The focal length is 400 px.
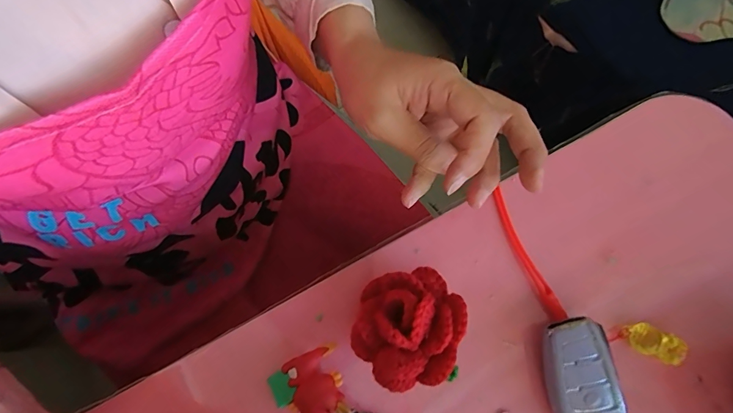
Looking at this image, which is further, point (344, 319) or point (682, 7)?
point (682, 7)

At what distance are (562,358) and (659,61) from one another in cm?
60.7

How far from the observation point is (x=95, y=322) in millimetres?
436

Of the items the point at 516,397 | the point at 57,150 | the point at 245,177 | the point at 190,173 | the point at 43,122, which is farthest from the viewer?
the point at 245,177

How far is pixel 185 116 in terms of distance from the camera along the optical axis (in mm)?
247

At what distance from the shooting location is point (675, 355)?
0.797 ft

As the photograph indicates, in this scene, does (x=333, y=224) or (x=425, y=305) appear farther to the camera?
(x=333, y=224)

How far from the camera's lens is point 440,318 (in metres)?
0.217

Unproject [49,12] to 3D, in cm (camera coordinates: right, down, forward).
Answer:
(-13.8, -8.4, 17.3)

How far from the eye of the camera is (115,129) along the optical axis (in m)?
0.198

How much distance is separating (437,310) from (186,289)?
39.0 centimetres

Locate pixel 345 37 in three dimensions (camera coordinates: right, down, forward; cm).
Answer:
(-1.5, -11.7, 27.5)

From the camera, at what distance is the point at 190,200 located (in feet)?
1.131

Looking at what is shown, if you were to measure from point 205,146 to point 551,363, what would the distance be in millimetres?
288

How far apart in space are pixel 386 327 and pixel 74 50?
0.668ft

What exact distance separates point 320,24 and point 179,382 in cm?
25.9

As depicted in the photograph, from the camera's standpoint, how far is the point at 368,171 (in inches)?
21.03

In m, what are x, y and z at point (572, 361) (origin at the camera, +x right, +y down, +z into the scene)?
(0.118, 0.089, 0.229)

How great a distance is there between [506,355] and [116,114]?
10.16 inches

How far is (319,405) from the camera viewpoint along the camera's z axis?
0.231 meters

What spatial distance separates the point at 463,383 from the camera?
252 millimetres

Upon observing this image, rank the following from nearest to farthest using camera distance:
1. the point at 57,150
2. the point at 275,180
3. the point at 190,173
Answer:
the point at 57,150 < the point at 190,173 < the point at 275,180

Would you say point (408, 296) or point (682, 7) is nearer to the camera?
point (408, 296)
